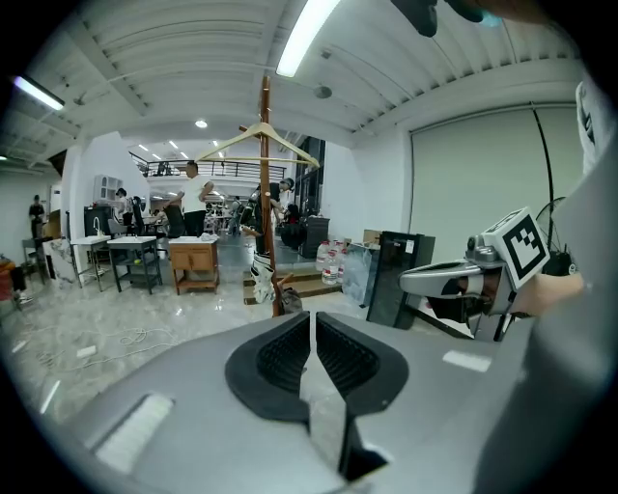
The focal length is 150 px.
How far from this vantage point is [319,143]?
13.670ft

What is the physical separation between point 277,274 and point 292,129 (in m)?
2.39

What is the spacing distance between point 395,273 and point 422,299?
0.73 meters

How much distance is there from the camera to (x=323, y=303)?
1.86 meters

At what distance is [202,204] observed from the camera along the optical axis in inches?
73.02

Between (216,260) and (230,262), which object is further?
(230,262)

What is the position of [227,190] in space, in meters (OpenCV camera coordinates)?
(-3.786, -2.392, 5.894)

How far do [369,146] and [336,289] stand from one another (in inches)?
99.21

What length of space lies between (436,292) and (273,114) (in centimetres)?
277.9

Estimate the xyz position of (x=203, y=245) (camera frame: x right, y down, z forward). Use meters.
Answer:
(-1.341, 0.033, 1.579)

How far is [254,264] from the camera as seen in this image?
495mm

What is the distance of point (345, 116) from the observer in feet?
6.35

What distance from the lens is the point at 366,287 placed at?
1.74m

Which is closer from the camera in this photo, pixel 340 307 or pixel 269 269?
pixel 269 269

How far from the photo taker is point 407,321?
1.23 meters

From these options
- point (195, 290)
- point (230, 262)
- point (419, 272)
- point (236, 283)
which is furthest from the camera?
point (230, 262)

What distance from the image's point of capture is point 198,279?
1797 millimetres
